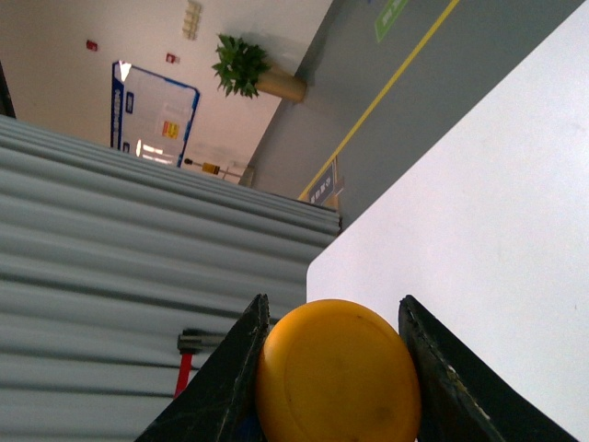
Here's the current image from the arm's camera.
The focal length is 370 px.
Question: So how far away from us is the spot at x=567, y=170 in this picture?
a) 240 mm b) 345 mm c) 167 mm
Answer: b)

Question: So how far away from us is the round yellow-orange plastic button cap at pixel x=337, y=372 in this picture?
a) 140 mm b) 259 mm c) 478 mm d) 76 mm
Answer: d)

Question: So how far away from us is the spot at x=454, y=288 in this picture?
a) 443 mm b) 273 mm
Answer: a)

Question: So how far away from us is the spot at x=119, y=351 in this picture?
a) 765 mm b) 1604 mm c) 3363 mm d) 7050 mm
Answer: b)

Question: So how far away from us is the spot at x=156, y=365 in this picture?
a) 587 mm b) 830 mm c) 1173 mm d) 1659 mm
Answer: d)

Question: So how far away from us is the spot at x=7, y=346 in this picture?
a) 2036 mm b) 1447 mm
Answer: b)

